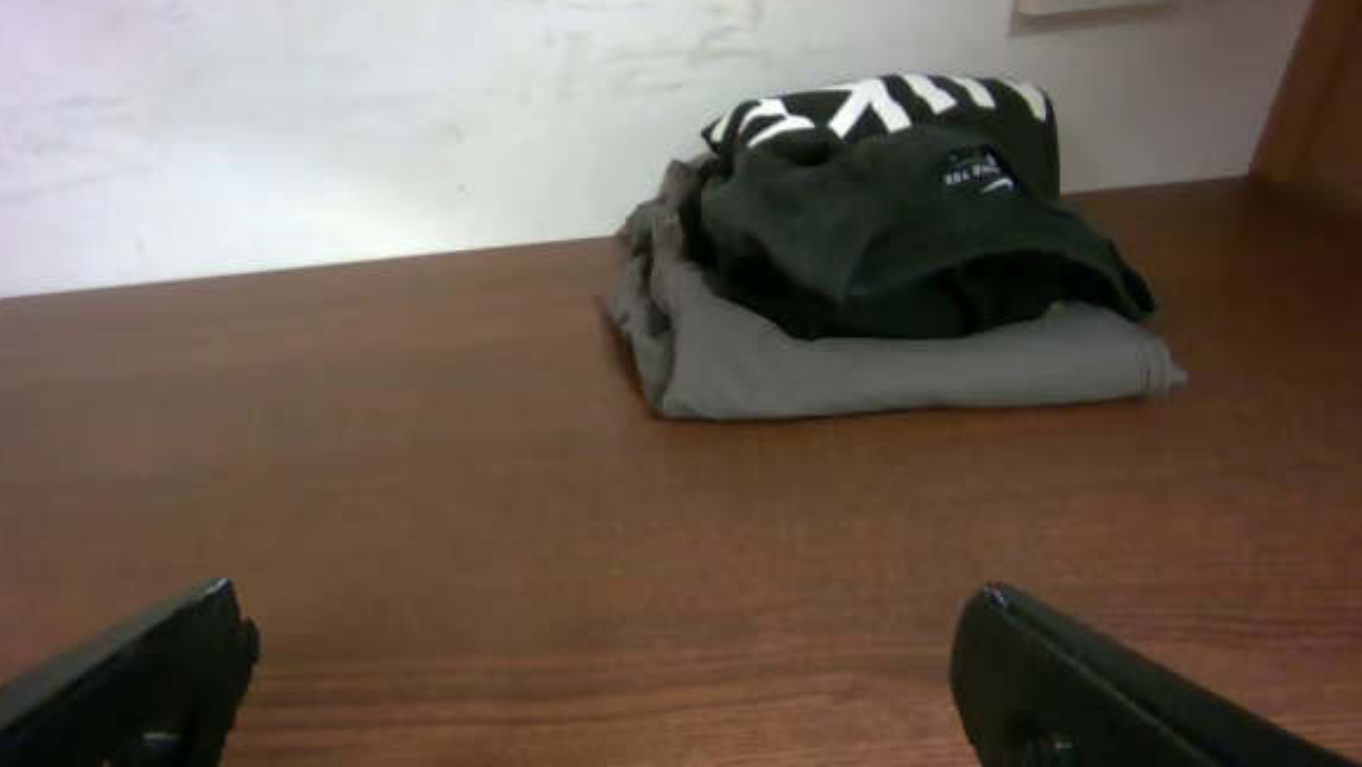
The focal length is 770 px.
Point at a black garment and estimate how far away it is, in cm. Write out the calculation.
Position in the image: (886, 234)
Opposite edges: (685, 228), (1091, 228)
Size in the image = 1091 − 685 = 406 px
Real size ≈ 22.1 cm
Depth = focal length × real size / size in the image = 770 × 22.1 / 406 = 41.9 cm
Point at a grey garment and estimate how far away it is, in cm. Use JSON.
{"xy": [725, 369], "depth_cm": 38.7}
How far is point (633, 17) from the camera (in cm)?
53.6
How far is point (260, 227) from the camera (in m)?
0.60
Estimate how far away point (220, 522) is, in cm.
36.5
